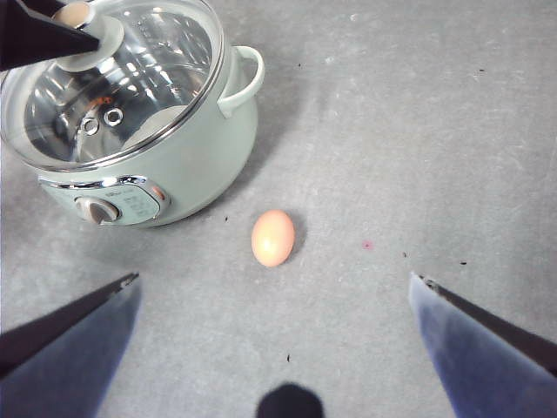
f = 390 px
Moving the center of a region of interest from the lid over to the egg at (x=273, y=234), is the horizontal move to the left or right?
right

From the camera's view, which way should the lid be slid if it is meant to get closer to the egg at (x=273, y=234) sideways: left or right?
right

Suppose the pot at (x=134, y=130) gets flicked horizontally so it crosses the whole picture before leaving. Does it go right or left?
right

